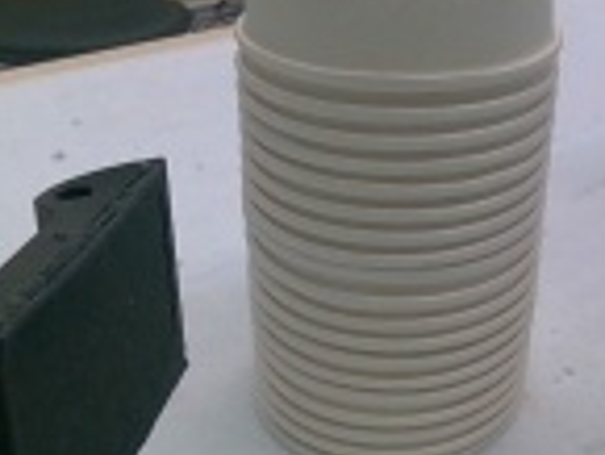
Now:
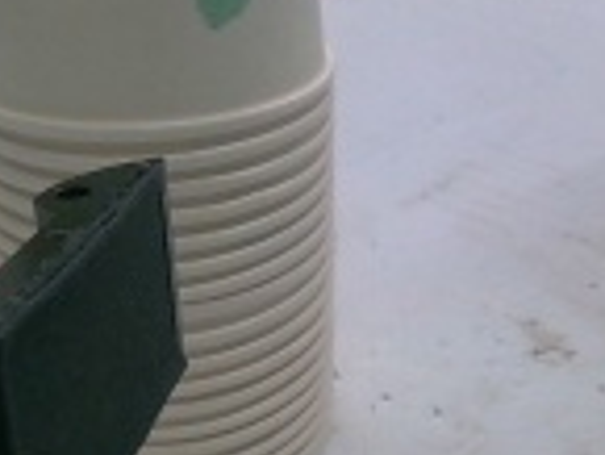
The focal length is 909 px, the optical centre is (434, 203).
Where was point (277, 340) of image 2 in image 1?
[494, 307]
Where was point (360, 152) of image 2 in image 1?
hidden
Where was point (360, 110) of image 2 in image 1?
hidden
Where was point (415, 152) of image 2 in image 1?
[577, 149]
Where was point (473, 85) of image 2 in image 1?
out of view
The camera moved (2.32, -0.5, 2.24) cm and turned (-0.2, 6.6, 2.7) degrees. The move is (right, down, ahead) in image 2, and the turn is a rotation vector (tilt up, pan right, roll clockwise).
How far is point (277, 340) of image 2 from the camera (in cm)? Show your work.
Same point in image 1: (494, 307)
Lens distortion: small
With the camera's turn undone = (494, 307) rotated by (0.2, -6.6, -2.7) degrees = (394, 303)
Shift in x = 394 − 277 = 117 px
Pixels from centre = 394 − 434 = -40 px
Depth = (focal length × move right − pixels from centre × move ahead) ÷ shift = (909 × 2.32 − (-40) × 2.24) ÷ 117 = (2108.88 − (-89.6)) ÷ 117 = 2198.48 ÷ 117 = 18.8 cm
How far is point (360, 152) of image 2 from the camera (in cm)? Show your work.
Same point in image 1: hidden, so can't triangulate
Depth by eye ≈ 37.0 cm
